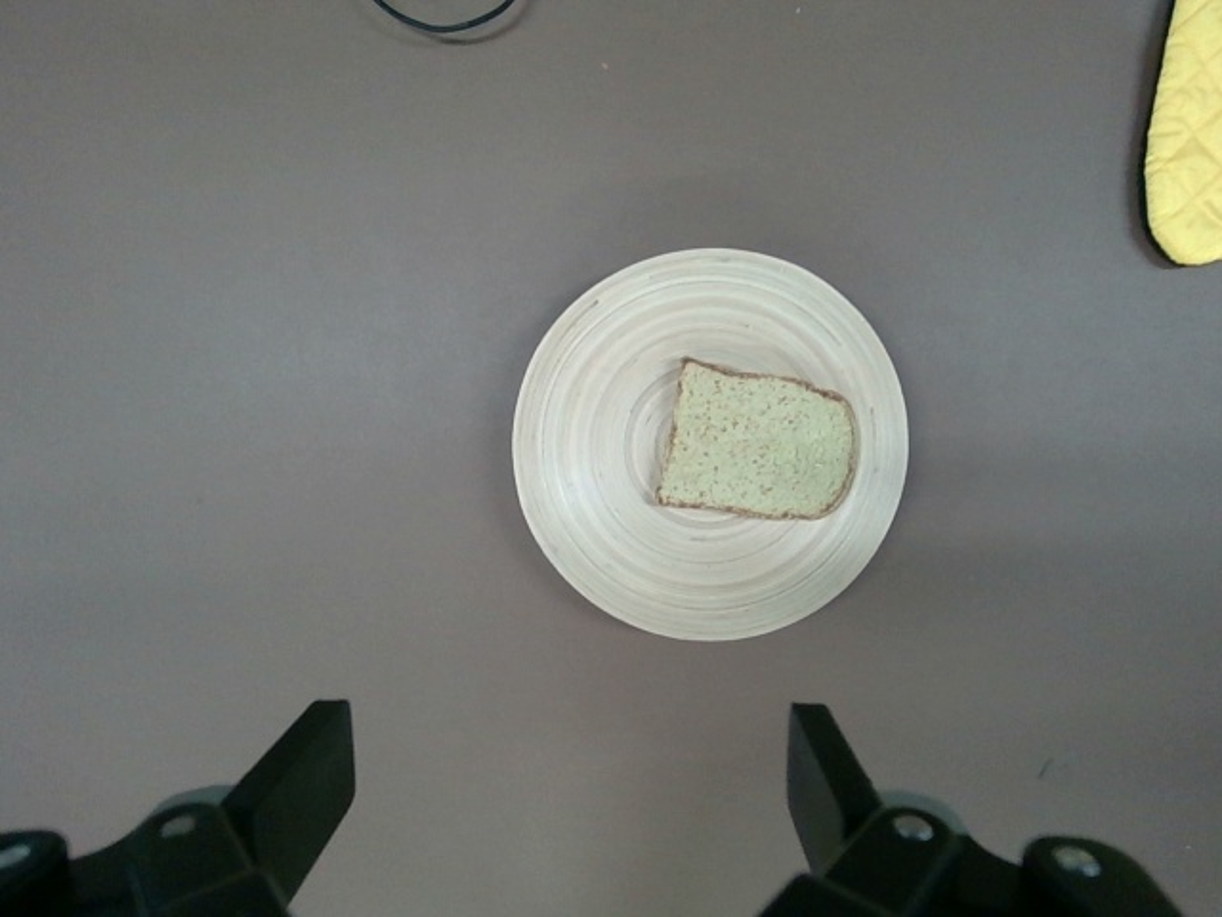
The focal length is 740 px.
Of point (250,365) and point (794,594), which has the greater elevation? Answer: point (794,594)
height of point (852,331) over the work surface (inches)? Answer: roughly 1.5 inches
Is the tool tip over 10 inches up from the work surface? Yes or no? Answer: yes
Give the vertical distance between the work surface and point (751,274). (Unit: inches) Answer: roughly 1.4 inches
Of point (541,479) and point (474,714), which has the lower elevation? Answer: point (474,714)
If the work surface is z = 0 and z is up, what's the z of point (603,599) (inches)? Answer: roughly 1.1 inches
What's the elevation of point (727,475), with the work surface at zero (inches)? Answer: roughly 1.2 inches
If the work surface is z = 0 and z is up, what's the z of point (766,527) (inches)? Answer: roughly 1.0 inches
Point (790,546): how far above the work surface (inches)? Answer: roughly 1.2 inches
